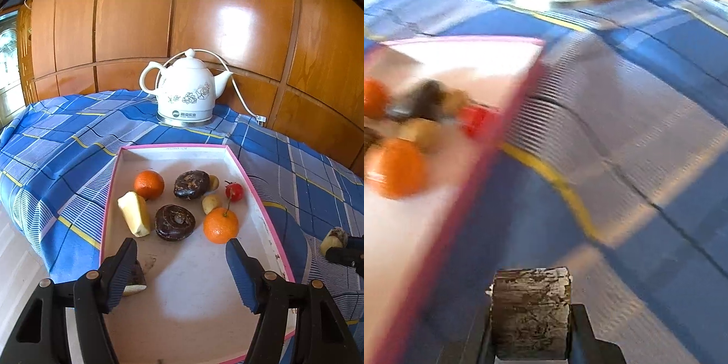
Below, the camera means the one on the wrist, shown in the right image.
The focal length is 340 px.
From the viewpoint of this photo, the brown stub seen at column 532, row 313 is 107 millimeters away.
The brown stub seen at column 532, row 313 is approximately 25 millimeters in width.
